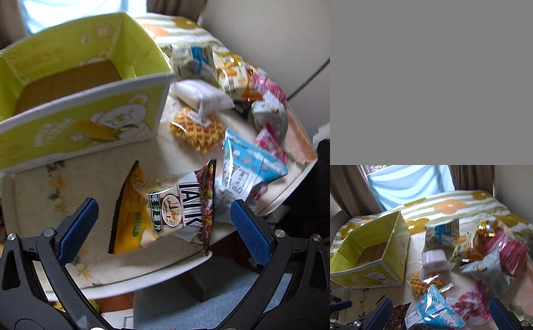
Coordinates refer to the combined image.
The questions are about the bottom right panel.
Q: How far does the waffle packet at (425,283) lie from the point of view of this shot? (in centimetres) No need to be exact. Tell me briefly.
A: The waffle packet at (425,283) sits 28 cm from the camera.
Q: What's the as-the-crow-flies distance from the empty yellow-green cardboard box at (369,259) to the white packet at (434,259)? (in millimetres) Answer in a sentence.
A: A string stretched from the empty yellow-green cardboard box at (369,259) to the white packet at (434,259) would measure 322 mm.
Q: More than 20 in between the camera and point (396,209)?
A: Yes
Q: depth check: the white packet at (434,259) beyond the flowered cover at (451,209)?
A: No
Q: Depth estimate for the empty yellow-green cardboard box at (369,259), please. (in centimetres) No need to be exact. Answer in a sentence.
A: The z-distance from the camera to the empty yellow-green cardboard box at (369,259) is 45 cm.
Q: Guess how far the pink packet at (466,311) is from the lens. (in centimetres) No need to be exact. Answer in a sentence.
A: The estimated depth of the pink packet at (466,311) from the camera is 20 cm.
